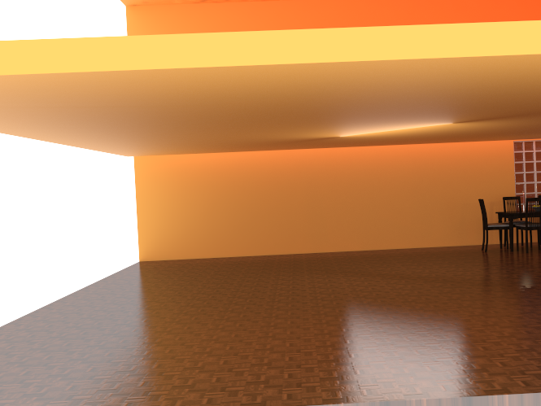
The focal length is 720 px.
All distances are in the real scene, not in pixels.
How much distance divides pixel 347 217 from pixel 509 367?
26.0 ft

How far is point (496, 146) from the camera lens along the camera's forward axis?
38.9ft

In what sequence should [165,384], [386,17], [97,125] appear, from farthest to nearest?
[386,17], [97,125], [165,384]

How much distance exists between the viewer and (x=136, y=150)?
10221 millimetres

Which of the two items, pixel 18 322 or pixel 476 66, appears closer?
pixel 476 66

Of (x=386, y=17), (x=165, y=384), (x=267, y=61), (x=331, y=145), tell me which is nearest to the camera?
(x=267, y=61)

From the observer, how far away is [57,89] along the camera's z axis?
4.16 meters

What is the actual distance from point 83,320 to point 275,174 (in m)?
5.87

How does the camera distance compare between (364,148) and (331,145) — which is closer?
(331,145)

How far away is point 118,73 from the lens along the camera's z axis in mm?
3707

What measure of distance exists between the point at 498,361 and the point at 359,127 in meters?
3.88

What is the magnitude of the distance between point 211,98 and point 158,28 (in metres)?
7.68

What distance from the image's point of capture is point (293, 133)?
26.6ft

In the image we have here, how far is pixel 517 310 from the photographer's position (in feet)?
19.2

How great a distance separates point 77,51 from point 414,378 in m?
2.48

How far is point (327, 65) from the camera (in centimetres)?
367

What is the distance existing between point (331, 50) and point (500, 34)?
853 millimetres

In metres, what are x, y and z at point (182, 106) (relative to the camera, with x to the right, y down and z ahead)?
(-0.63, -0.69, 5.23)

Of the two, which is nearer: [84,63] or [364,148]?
[84,63]

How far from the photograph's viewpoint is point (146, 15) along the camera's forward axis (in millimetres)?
12018

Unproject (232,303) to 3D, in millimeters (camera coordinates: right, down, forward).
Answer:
(-371, 981, 7107)

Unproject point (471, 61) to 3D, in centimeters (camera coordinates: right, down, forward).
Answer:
(104, -74, 370)

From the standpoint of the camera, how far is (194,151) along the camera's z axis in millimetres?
11024
